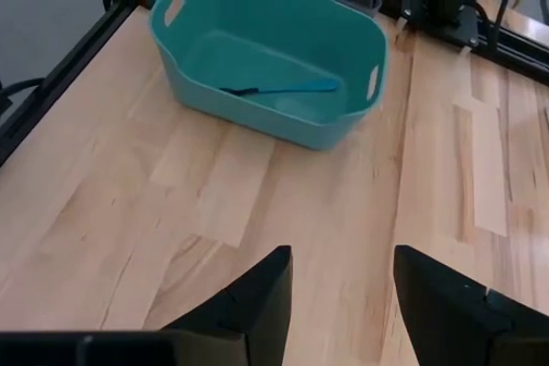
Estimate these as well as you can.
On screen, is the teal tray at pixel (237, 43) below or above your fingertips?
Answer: above
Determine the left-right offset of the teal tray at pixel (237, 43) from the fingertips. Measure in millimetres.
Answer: left by 101
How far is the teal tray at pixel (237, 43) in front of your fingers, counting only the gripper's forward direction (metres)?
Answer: 0.342
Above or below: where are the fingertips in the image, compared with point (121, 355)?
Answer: above
